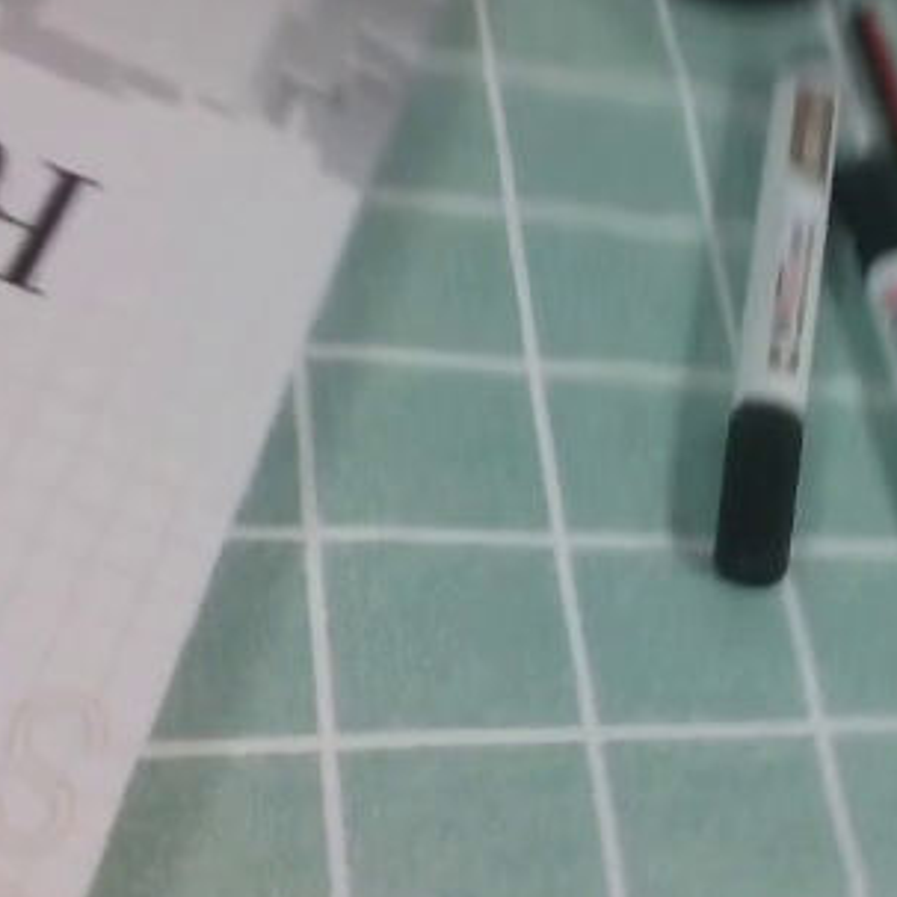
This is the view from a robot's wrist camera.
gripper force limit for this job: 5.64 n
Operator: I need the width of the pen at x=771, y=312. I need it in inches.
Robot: about 0.6 inches
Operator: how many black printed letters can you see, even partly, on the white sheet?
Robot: just one
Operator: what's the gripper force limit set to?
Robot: 5.64 n
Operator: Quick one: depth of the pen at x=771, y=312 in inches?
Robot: about 15.4 inches
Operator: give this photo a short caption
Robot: markers and paper on a green checked cloth
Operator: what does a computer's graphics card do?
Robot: it handles the work of drawing images and video for the screen.
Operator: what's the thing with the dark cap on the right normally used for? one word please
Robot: writing
